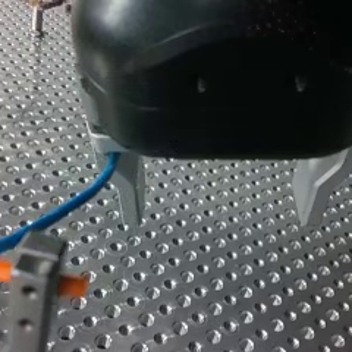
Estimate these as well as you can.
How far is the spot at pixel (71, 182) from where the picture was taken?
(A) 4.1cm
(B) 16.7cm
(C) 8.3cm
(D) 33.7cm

(D)

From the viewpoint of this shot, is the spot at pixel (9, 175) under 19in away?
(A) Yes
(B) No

(A)

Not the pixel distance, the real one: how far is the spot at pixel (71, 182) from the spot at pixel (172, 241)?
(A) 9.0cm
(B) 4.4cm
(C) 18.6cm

(A)

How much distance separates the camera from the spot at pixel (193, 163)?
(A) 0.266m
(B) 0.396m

(B)

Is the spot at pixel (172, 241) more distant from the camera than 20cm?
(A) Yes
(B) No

(A)

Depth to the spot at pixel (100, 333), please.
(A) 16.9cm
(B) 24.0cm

(B)

